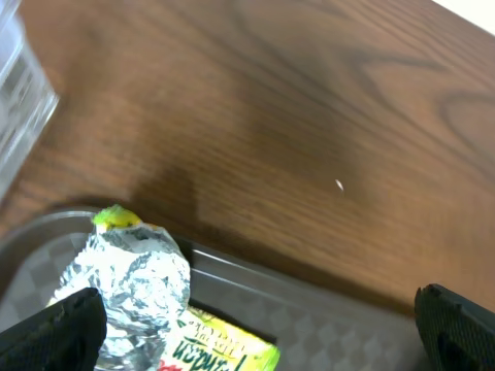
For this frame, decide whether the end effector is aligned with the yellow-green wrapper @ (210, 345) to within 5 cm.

no

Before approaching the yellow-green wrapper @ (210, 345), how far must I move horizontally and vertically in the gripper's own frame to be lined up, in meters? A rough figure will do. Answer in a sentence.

The alignment correction needed for the yellow-green wrapper @ (210, 345) in the end effector's frame is 0.03 m to the left and 0.10 m down.

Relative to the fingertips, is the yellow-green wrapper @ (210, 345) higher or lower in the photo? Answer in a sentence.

In the photo, the yellow-green wrapper @ (210, 345) appears lower than the fingertips.

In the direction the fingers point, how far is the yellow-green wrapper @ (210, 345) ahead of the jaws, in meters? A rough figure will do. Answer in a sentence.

Depth-wise, along the approach, the yellow-green wrapper @ (210, 345) lies in front of the fingers by 0.06 m.

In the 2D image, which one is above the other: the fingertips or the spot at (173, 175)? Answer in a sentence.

In the 2D image, the spot at (173, 175) is above the fingertips.

